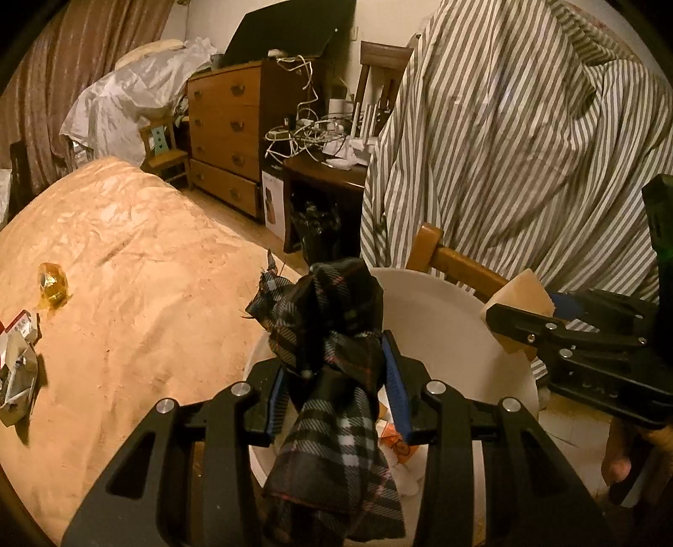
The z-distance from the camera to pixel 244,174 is 44.6 in.
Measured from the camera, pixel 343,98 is 40.5 in away.
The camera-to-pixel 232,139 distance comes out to 41.5 in.
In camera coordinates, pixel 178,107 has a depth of 48.5 in.
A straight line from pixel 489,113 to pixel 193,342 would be 26.1 in long.
